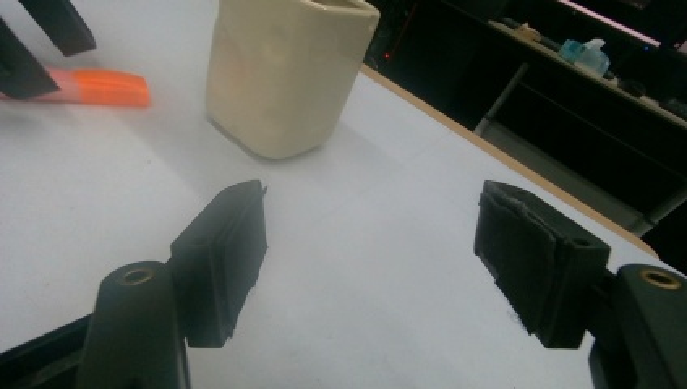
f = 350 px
> Which of the spot at pixel (x=610, y=49) and the spot at pixel (x=49, y=344) is at the front, depth-wise?
A) the spot at pixel (x=610, y=49) B) the spot at pixel (x=49, y=344)
B) the spot at pixel (x=49, y=344)
> ok so the spot at pixel (x=504, y=209) and the spot at pixel (x=478, y=99), which one is further away from the camera in this shot
A) the spot at pixel (x=504, y=209) B) the spot at pixel (x=478, y=99)
B) the spot at pixel (x=478, y=99)
> Say which is more distant from the camera: the spot at pixel (x=600, y=200) or the spot at pixel (x=266, y=180).
A) the spot at pixel (x=600, y=200) B) the spot at pixel (x=266, y=180)
A) the spot at pixel (x=600, y=200)
